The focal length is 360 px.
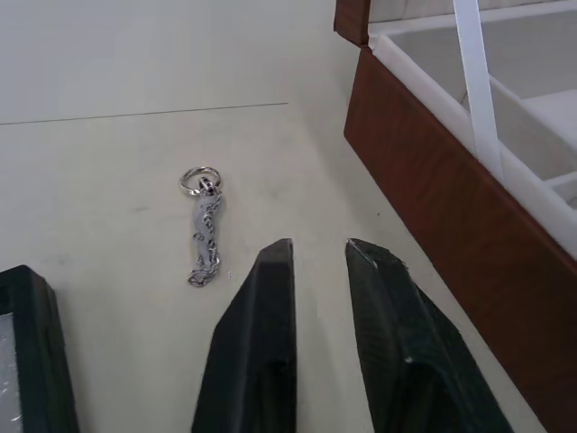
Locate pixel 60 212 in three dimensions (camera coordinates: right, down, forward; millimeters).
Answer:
(-110, -1, 168)

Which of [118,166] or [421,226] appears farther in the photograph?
[118,166]

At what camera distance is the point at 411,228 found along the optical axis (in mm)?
166

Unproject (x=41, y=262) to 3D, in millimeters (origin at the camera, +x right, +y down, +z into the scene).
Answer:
(-106, 20, 150)

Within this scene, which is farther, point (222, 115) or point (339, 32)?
point (222, 115)

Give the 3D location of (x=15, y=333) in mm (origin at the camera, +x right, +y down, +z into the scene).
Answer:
(-88, 38, 112)

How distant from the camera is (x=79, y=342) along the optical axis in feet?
0.42

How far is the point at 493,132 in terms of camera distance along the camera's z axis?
12.0 cm

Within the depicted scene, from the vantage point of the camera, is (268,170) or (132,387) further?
(268,170)

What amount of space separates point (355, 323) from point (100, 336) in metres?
0.10

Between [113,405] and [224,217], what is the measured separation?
86 mm

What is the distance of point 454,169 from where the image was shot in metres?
0.13

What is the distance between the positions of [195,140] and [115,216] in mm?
64

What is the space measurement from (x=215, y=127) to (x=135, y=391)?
0.15 metres

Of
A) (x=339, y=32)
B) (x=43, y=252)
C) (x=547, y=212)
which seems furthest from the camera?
(x=339, y=32)

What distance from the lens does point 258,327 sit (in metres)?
0.06

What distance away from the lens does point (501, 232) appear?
119 millimetres

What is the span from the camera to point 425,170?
149mm

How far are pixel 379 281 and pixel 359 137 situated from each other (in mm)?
137

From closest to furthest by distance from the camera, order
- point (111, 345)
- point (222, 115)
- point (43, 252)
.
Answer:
point (111, 345) < point (43, 252) < point (222, 115)

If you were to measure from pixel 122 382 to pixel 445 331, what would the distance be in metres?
0.11

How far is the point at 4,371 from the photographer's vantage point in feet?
0.39

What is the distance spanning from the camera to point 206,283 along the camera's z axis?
146mm
